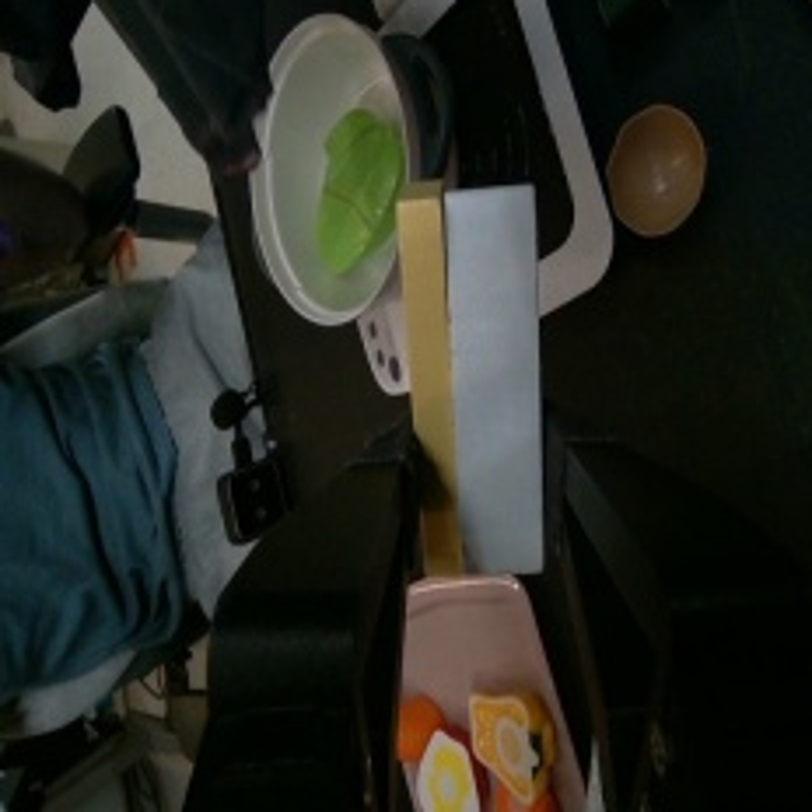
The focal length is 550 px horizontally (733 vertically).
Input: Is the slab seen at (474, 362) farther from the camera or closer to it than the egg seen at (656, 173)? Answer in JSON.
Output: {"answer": "closer"}
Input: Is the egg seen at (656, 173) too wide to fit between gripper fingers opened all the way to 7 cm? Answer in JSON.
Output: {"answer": false}
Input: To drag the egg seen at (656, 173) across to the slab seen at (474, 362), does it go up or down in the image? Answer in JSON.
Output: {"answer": "down"}
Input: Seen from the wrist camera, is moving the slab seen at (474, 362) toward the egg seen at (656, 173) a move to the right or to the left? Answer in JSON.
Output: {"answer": "right"}
